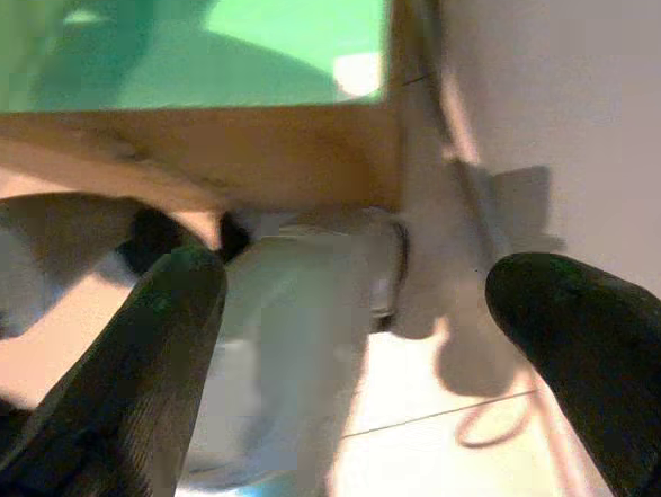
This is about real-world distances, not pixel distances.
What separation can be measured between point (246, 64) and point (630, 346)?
0.892 ft

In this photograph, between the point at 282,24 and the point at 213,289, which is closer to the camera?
the point at 213,289

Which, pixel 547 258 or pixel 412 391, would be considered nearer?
pixel 547 258

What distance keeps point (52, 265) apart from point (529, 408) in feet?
1.992

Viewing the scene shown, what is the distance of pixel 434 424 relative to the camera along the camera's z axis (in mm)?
666

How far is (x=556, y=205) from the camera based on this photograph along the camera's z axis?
36.6 cm

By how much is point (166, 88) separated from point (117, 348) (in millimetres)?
270

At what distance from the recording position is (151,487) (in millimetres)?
67

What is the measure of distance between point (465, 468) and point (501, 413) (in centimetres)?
9.6

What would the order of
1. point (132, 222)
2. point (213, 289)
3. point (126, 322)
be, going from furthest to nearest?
point (132, 222) > point (213, 289) > point (126, 322)

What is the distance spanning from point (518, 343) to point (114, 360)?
0.257ft

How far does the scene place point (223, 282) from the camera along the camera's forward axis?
3.92 inches

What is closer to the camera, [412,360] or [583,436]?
[583,436]

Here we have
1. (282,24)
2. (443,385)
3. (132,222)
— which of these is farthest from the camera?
(443,385)

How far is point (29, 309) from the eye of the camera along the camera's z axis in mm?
366

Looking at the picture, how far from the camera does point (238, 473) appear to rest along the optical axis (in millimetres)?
131

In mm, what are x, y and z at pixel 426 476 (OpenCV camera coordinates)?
(140, 332, 663)

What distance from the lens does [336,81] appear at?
27.2 centimetres

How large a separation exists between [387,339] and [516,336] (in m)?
0.605

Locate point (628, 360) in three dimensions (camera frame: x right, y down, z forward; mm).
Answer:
(44, 16, 67)

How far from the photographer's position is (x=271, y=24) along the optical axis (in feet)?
0.930

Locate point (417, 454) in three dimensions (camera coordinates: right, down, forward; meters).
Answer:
(0.128, 0.303, 0.669)

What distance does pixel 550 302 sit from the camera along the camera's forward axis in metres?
0.084
